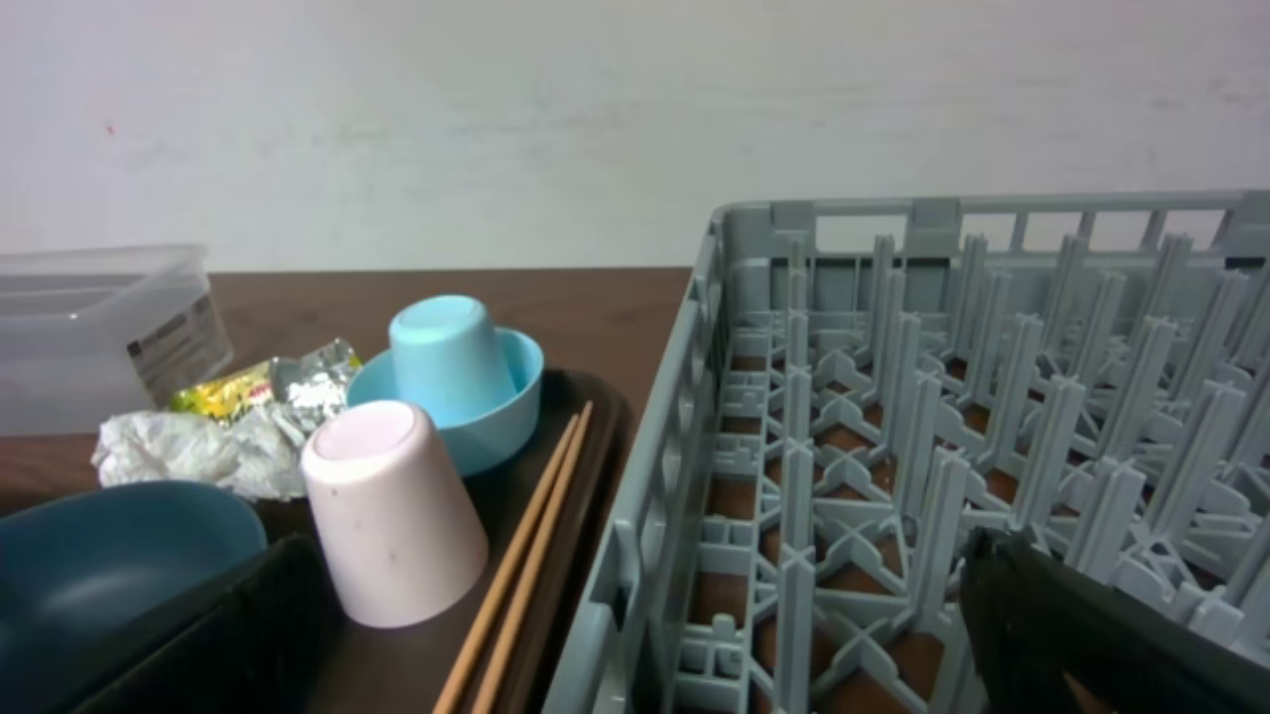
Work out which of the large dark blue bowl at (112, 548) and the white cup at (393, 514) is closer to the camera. The white cup.
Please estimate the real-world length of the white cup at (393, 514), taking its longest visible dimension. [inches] 3.9 in.
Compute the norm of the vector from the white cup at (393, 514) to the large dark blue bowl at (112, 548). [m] 0.187 m.
